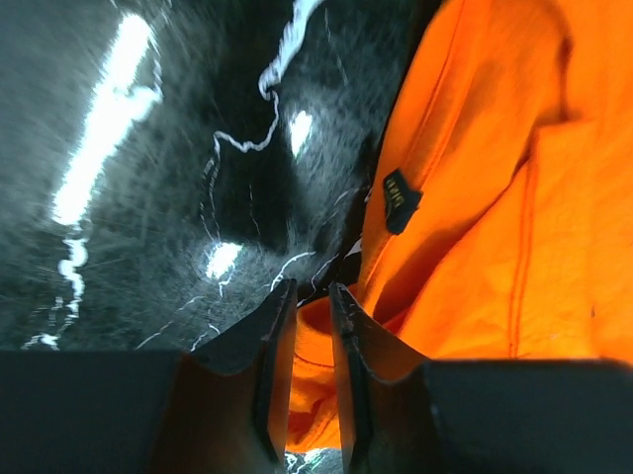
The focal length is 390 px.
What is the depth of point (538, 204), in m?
0.166
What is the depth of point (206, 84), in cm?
12.2
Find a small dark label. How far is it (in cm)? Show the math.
Location: (401, 197)
Endpoints: (401, 170), (404, 228)
Span in pixels = √((404 - 401)² + (228 - 170)²) = 58 px
Actual span ≈ 2.1 cm
Distance = focal length · actual span / span in pixels = 390 · 2.1 / 58 = 14.1 cm
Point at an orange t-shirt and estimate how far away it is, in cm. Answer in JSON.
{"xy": [475, 197], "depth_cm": 15.5}
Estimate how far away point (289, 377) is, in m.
0.130
